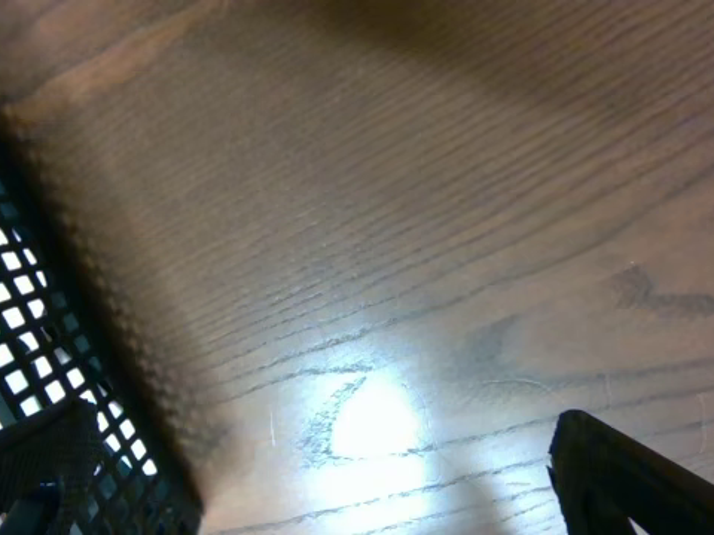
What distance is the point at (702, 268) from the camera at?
~21.7 cm

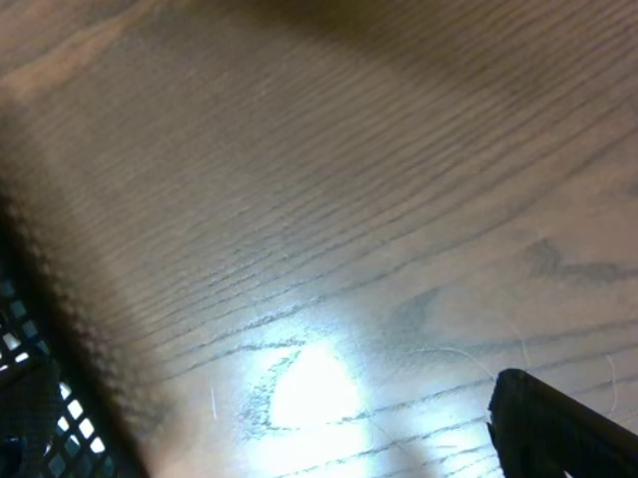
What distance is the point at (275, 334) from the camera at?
~24.4 cm

